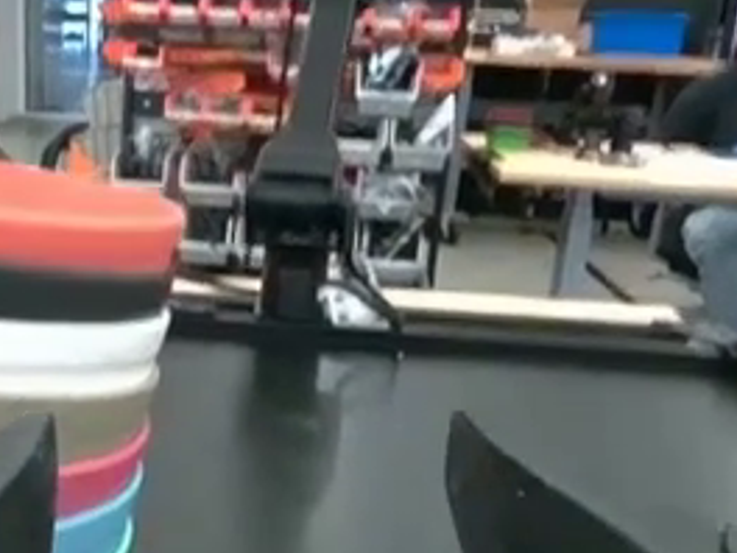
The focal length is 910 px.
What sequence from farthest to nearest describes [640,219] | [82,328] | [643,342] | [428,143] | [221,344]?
1. [640,219]
2. [428,143]
3. [643,342]
4. [221,344]
5. [82,328]

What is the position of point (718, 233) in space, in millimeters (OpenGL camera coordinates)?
(979, 123, -2888)

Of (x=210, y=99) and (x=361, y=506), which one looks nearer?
(x=361, y=506)

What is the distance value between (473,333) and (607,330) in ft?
0.425

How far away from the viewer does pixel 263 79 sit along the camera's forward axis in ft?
8.005

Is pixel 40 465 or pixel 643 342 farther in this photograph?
pixel 643 342

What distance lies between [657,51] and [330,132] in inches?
160.49

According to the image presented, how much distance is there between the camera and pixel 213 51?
2.432 m

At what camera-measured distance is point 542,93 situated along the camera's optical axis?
14.236ft

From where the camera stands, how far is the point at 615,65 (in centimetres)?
422.6

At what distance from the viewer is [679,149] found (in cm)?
285.4

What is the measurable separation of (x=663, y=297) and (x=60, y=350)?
12.771 ft

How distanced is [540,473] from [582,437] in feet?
1.949

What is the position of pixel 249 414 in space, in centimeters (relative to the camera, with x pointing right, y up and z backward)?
(-8.5, -9.7, -63.0)

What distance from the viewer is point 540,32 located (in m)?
4.419

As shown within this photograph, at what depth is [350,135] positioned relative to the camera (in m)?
2.386

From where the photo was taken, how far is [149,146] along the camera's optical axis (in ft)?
8.154

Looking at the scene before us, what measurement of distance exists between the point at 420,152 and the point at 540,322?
1.562m

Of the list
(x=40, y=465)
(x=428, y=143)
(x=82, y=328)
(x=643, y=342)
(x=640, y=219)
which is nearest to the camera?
(x=40, y=465)

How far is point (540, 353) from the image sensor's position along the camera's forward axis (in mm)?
809

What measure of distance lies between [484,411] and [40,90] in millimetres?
4910

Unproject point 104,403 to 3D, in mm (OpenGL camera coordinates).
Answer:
(-74, -36, -245)

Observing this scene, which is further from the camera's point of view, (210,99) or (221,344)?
(210,99)
